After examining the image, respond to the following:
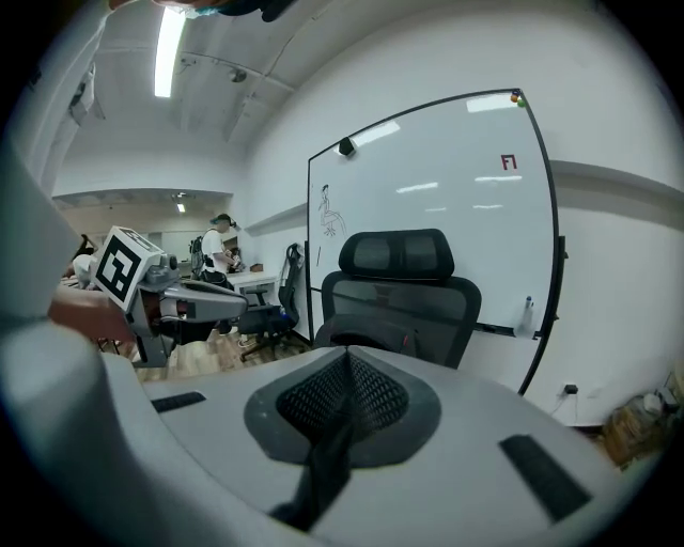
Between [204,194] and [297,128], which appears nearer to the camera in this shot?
[297,128]

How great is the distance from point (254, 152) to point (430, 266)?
9.979 feet

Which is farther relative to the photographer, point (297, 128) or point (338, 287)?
point (297, 128)

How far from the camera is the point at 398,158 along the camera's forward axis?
1.923 ft

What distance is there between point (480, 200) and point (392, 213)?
0.332 meters

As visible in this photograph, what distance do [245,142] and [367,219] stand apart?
331.3 cm

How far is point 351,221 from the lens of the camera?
31.10 inches

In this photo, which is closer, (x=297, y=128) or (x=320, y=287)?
(x=320, y=287)

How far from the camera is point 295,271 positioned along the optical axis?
150.7 centimetres

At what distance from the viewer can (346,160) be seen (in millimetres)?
766

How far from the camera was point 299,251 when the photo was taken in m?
1.551

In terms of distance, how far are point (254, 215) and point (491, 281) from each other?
2.559 metres

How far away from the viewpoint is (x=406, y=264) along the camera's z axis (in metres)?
0.492

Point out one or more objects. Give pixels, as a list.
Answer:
- distant person (219, 246)

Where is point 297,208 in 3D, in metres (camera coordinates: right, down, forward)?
(-0.435, -0.550, 1.381)

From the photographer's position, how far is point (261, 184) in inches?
73.36

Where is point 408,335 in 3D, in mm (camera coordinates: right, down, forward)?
(120, 127, 282)

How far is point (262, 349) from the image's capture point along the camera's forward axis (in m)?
1.579
